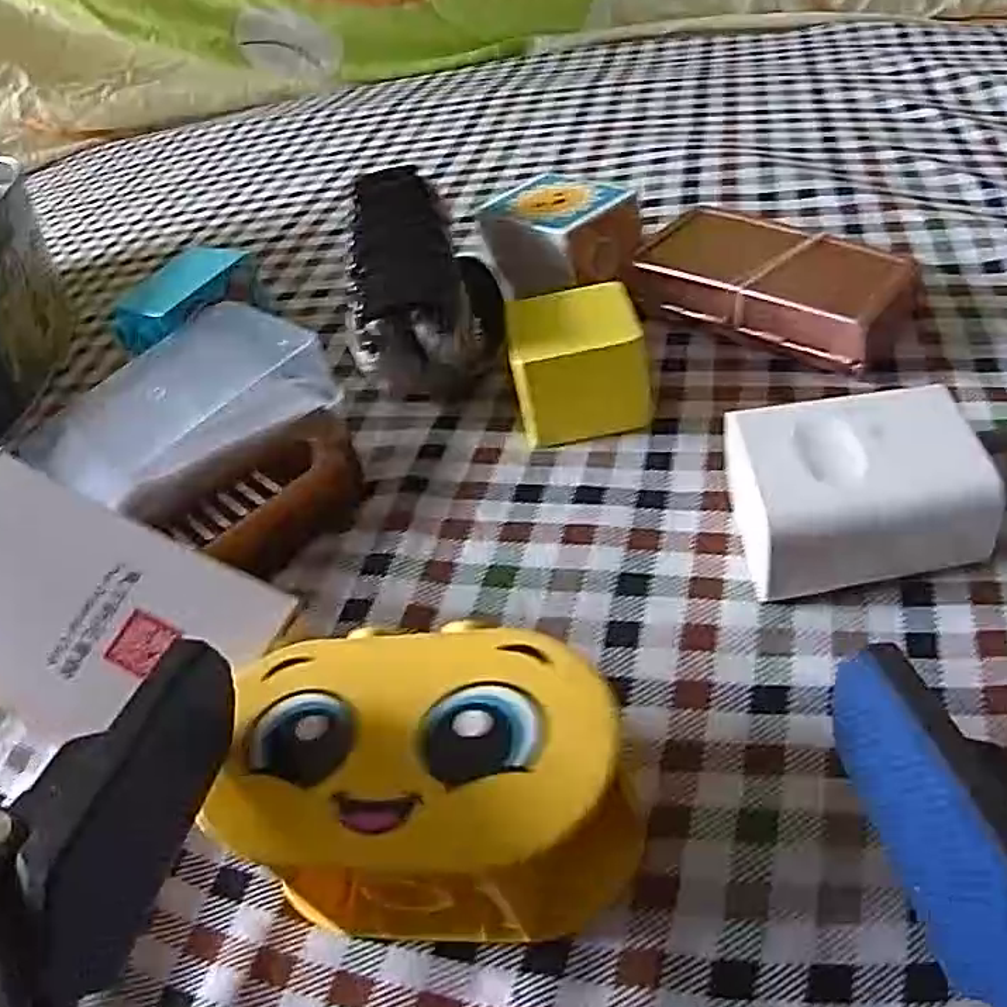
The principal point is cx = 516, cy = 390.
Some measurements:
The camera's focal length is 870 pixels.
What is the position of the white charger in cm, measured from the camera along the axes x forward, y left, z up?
(14.5, -6.1, -1.2)
